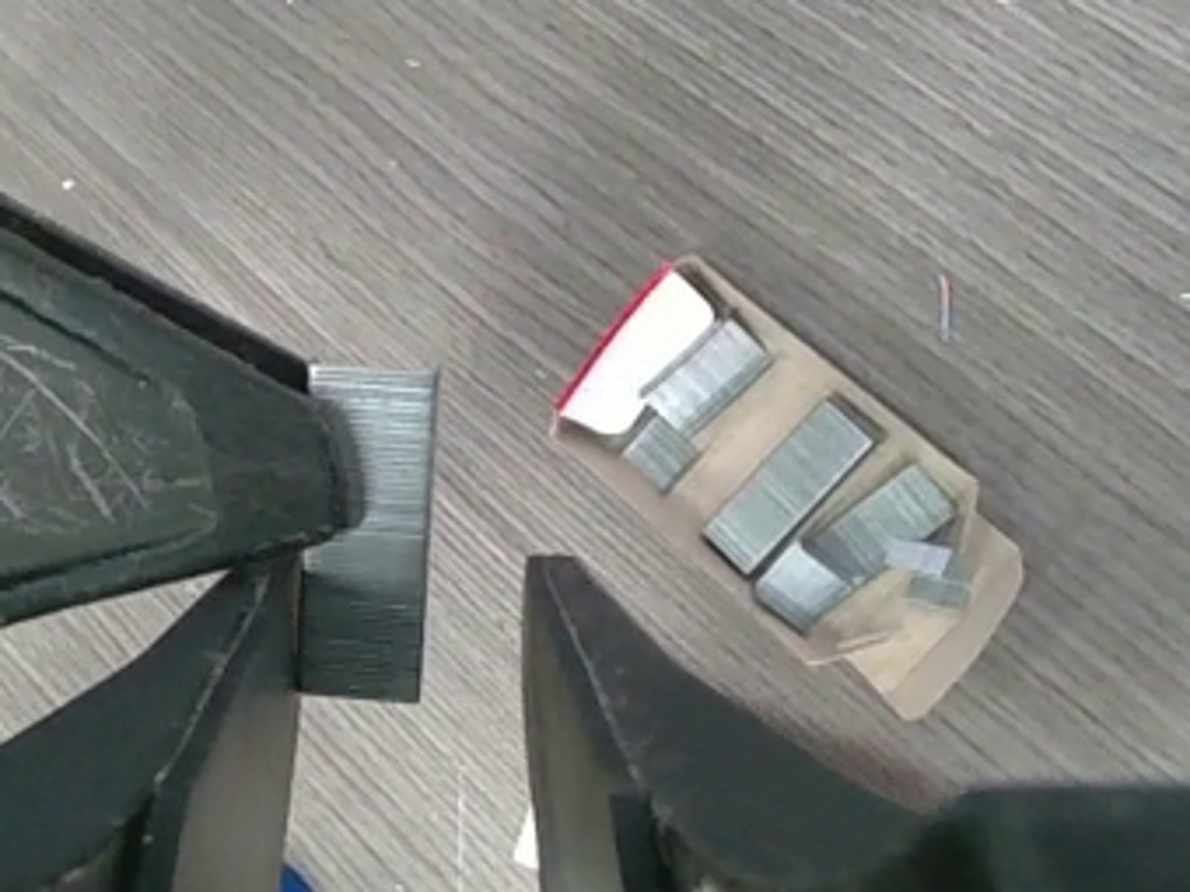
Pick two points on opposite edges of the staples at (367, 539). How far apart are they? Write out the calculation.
Real size ≈ 3.4 cm
Opposite edges: (361, 701), (374, 369)
Apparent size = √((374 - 361)² + (701 - 369)²) = 332 px
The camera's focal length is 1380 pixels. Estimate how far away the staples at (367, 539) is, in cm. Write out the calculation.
Distance = focal length × real size / apparent size = 1380 × 3.4 / 332 = 14.1 cm
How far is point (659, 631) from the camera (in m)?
0.27
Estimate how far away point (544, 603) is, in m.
0.12
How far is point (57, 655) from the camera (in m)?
0.33
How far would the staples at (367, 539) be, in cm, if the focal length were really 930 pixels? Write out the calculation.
Distance = focal length × real size / apparent size = 930 × 3.4 / 332 = 9.5 cm
